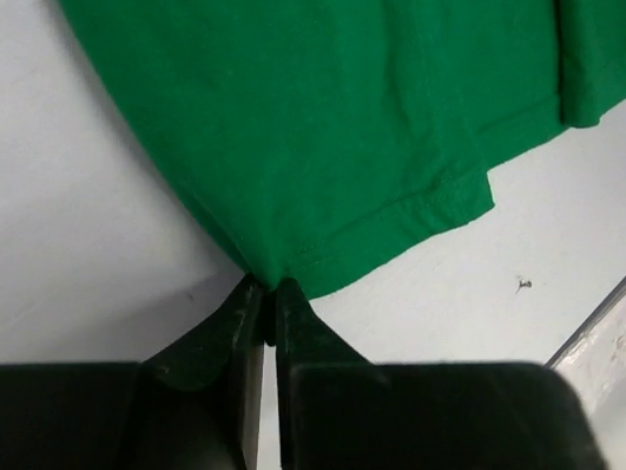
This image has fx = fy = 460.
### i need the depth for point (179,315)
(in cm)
The camera is 14.3 cm from point (179,315).

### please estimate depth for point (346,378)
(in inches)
Close to 1.3 in.

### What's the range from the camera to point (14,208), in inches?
It's about 4.4 in away.

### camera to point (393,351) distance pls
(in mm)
It's about 205 mm away.

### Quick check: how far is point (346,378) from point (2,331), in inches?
About 4.7 in, straight-line.

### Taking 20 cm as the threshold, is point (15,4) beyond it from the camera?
No

